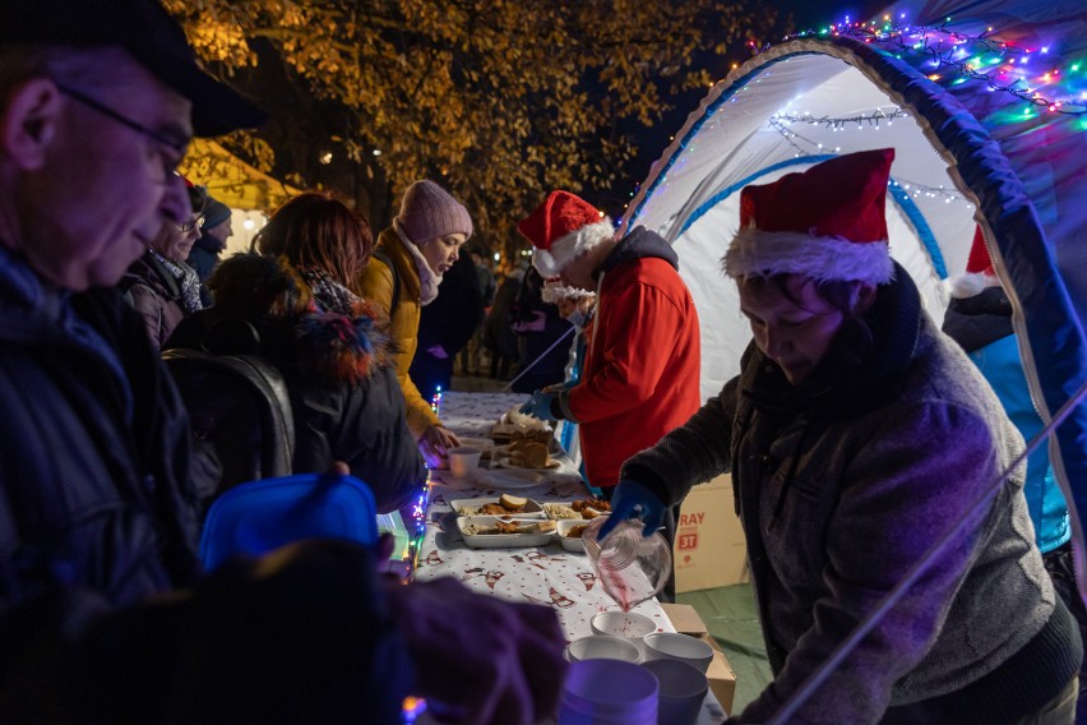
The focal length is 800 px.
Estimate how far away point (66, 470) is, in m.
0.738
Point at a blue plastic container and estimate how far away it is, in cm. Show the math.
Location: (287, 516)
Opposite edges: (204, 529), (373, 500)
Span in pixels = sqrt((373 - 204)^2 + (529 - 500)^2) = 171 px
Actual span ≈ 16.3 cm
Depth = focal length * actual span / span in pixels = 800 * 16.3 / 171 = 76.3 cm
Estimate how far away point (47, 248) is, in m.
0.746
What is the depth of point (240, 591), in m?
0.599
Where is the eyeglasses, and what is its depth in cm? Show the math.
Location: (128, 123)
Opposite edges: (55, 83), (184, 153)
Span in pixels = sqrt((184 - 55)^2 + (153 - 83)^2) = 147 px
Actual span ≈ 14.7 cm
Depth = focal length * actual span / span in pixels = 800 * 14.7 / 147 = 80.0 cm
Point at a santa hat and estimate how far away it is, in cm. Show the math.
Location: (818, 222)
Opposite edges: (722, 259), (886, 199)
Span in pixels = sqrt((886 - 722)^2 + (259 - 199)^2) = 175 px
Actual span ≈ 28.1 cm
Depth = focal length * actual span / span in pixels = 800 * 28.1 / 175 = 128.5 cm
